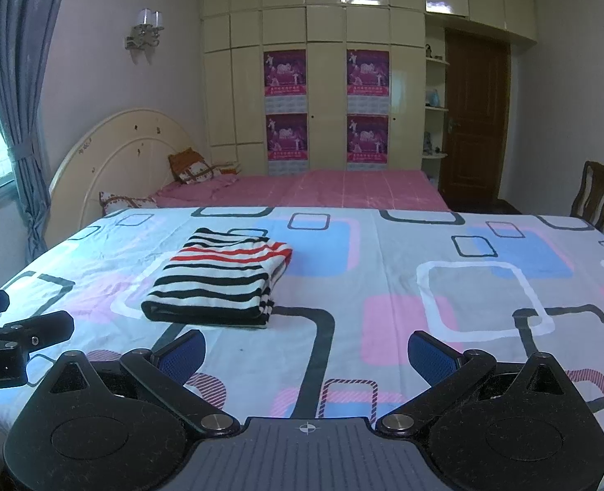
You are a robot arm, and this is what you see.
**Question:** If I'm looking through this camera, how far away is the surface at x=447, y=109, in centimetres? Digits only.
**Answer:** 275.5

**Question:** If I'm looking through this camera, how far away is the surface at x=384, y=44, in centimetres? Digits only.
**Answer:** 231.4

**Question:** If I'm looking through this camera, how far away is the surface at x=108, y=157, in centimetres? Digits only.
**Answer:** 143.5

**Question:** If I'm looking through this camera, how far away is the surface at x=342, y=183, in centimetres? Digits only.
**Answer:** 195.2

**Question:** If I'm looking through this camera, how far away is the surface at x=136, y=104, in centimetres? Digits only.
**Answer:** 163.6

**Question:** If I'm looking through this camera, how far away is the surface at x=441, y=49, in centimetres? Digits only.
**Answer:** 256.1

